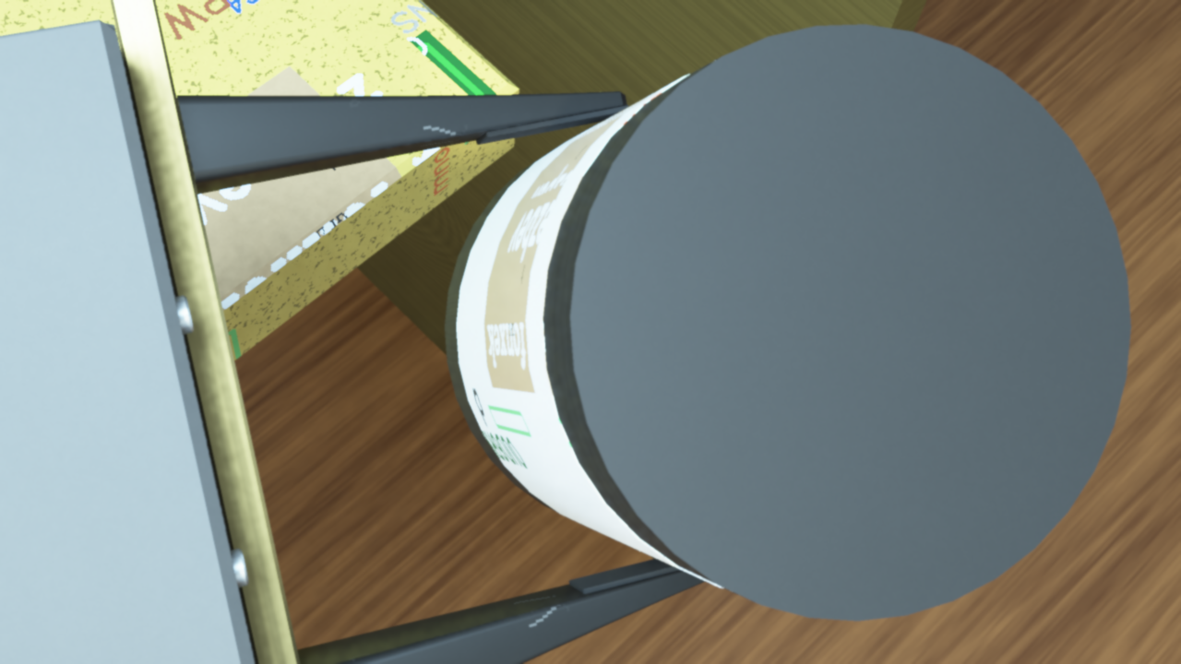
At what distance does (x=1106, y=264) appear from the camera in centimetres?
19.7

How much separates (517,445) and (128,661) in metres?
0.059

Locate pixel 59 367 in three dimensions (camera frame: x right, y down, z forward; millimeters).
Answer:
(-66, 4, 212)

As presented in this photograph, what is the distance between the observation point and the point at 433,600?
1.089 m

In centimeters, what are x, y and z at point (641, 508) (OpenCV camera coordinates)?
(0.6, 1.9, 18.4)

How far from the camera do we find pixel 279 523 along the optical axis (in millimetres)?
1103

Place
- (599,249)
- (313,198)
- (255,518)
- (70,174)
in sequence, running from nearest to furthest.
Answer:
(599,249), (70,174), (255,518), (313,198)

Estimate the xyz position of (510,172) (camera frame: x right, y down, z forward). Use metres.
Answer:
(-0.042, -0.085, 0.902)

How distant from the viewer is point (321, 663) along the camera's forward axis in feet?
0.780

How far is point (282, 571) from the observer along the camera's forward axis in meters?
1.089

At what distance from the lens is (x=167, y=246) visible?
234 mm

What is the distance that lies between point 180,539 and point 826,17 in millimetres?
446

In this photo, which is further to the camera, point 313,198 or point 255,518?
point 313,198

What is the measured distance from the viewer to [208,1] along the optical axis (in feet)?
1.385

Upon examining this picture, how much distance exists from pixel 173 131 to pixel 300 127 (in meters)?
0.017

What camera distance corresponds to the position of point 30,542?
211 millimetres

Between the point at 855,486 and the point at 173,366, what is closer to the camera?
the point at 855,486

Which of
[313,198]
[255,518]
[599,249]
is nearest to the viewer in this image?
[599,249]

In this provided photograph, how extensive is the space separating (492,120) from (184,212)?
45mm

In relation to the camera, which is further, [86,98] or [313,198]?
[313,198]

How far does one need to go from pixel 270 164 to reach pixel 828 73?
3.28 inches

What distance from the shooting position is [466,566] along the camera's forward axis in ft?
3.613

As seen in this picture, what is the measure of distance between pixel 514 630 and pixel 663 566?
0.025 m
